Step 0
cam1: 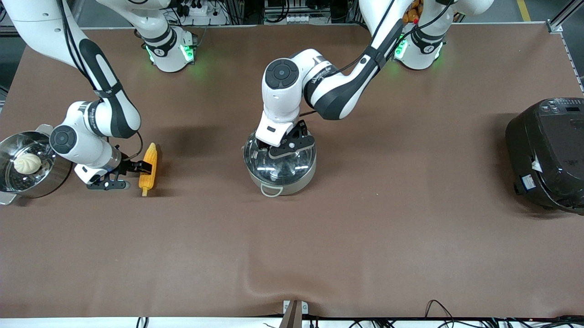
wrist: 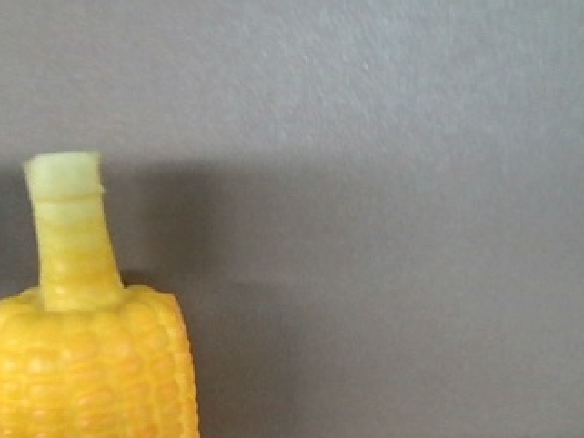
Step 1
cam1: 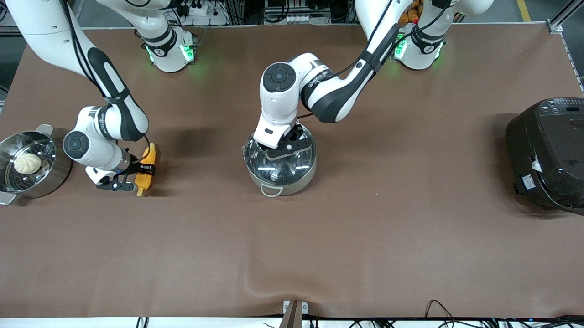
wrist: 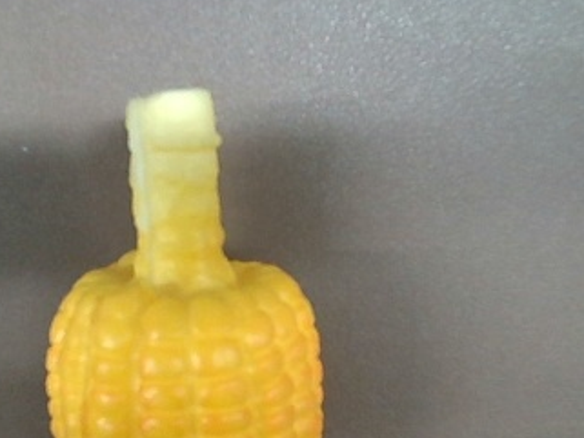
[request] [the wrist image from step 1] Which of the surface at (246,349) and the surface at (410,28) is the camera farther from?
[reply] surface at (410,28)
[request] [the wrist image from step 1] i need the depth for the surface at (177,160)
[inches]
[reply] 4.5
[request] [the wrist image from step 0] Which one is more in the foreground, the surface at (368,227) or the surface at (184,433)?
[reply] surface at (184,433)
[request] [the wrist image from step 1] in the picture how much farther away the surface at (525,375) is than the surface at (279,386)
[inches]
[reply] 1.5
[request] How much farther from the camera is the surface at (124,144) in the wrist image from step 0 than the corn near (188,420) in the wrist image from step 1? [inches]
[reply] 2.4
